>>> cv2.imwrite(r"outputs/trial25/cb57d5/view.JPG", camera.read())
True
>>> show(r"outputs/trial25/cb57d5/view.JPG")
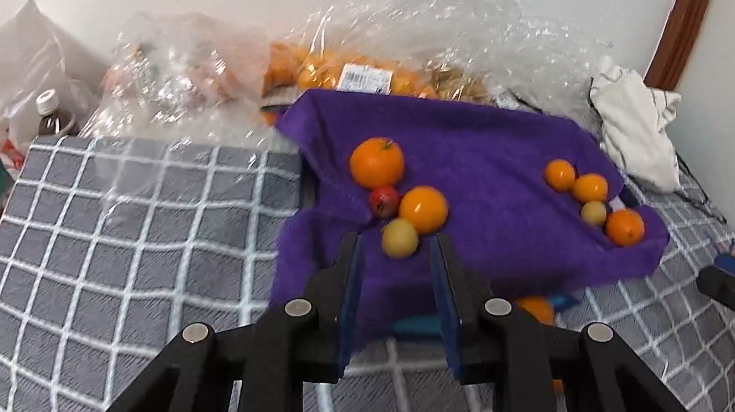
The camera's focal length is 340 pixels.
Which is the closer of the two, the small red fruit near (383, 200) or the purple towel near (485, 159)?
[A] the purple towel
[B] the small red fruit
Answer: [B]
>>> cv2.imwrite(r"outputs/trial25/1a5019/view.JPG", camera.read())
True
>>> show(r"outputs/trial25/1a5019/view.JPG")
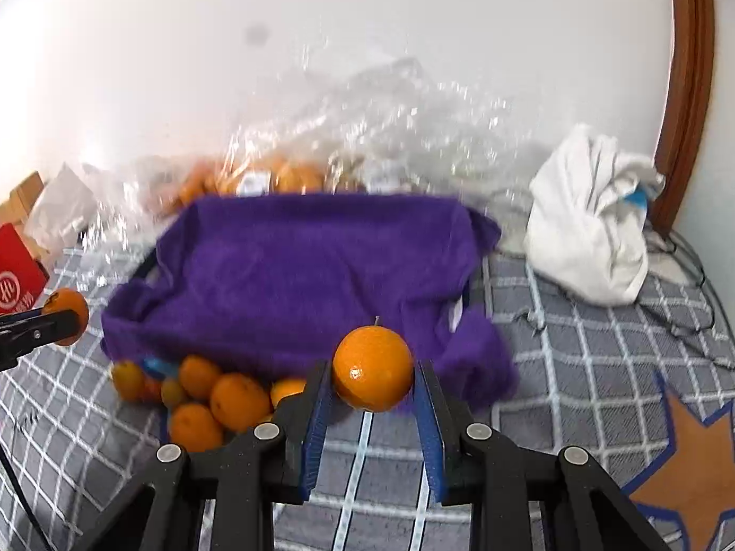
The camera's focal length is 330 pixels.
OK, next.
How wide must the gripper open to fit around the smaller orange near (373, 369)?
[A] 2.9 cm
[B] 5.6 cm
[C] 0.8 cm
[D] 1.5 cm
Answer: [A]
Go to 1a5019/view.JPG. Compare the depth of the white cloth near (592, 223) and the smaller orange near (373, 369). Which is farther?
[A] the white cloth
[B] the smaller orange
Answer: [A]
